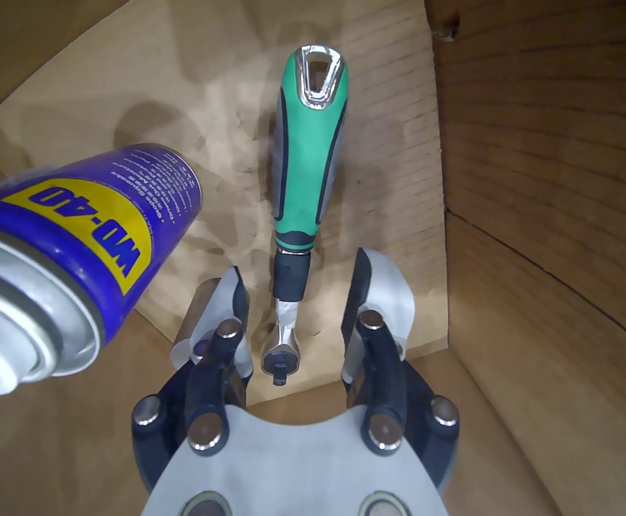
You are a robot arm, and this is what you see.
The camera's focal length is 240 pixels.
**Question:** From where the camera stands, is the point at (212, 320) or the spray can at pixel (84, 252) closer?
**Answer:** The closer one is the spray can at pixel (84, 252).

